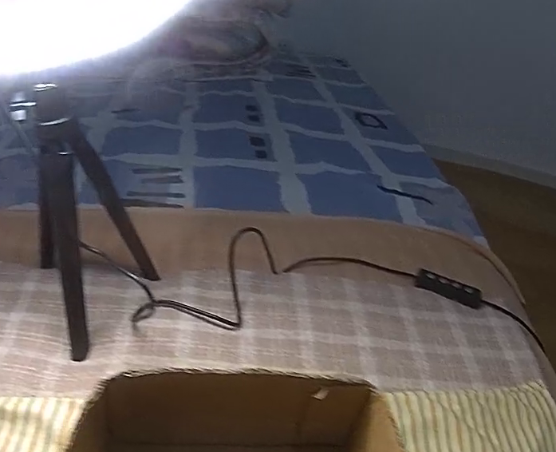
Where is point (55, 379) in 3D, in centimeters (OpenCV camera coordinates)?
(-16.0, 10.9, 31.7)

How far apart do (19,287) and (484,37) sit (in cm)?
166.5

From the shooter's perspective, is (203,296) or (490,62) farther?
(490,62)

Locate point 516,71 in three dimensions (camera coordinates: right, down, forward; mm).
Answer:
(892, -596, 1591)

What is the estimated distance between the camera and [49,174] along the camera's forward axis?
32.0 cm

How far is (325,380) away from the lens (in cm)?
26.9

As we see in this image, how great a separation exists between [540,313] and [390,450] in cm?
103.4

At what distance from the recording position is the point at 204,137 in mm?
773

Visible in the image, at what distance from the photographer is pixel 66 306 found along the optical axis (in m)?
0.344

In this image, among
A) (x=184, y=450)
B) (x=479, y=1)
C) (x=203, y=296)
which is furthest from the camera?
(x=479, y=1)

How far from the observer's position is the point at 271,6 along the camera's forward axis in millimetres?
987

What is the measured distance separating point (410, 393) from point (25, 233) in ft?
1.322

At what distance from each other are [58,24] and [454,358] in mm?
386

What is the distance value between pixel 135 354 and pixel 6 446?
122mm

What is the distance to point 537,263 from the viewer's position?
1.281 meters

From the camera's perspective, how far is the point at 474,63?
1582 millimetres

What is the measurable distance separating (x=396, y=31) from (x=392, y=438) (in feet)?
5.008

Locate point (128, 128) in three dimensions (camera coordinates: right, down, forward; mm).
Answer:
(-238, -169, 782)

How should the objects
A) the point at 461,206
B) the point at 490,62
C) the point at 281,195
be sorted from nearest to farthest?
the point at 281,195
the point at 461,206
the point at 490,62

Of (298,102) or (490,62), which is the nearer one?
(298,102)

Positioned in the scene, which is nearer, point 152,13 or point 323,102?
point 152,13

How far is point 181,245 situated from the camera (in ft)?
1.567

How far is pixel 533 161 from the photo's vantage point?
1.777m
